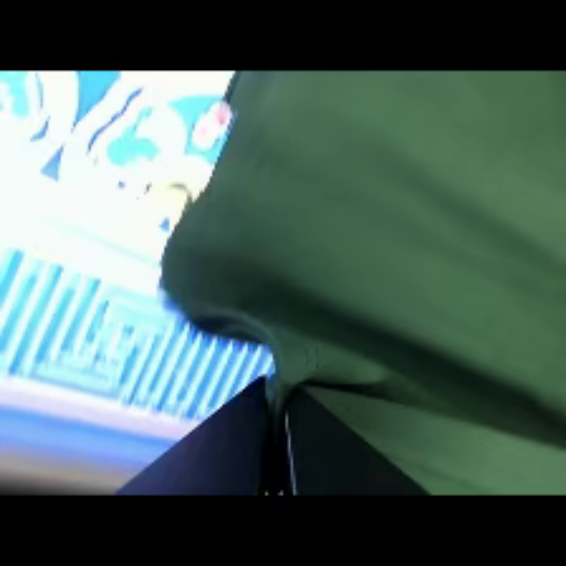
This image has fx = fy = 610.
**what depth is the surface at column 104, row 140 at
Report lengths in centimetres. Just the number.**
24.7

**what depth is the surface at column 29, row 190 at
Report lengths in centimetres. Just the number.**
24.3

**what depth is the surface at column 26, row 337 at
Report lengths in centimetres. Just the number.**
26.3

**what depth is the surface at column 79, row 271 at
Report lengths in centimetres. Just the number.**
26.2

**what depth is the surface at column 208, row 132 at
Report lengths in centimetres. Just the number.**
26.3

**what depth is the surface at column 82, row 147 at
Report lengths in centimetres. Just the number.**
24.5

